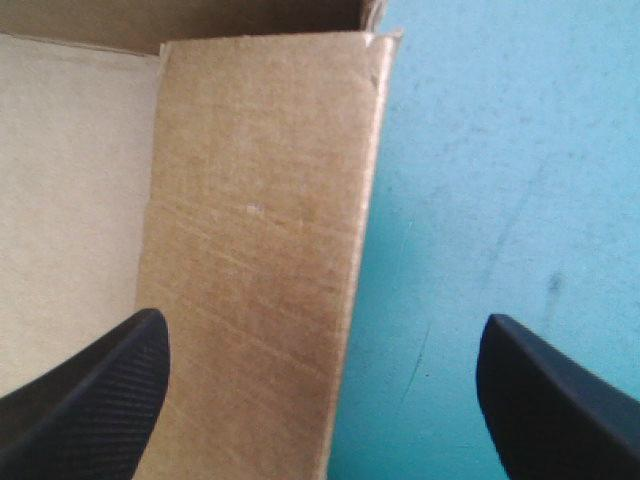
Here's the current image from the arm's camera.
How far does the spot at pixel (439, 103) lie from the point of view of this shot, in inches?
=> The camera is 8.9 inches from the spot at pixel (439, 103).
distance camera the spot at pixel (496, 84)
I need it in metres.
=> That's 0.224 metres.
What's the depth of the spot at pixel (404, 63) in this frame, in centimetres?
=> It's roughly 22.5 centimetres from the lens.
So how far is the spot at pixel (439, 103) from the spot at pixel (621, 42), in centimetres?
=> It's about 8.3 centimetres.
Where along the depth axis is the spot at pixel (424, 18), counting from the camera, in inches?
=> Approximately 8.7 inches.
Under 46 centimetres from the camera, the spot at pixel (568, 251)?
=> yes
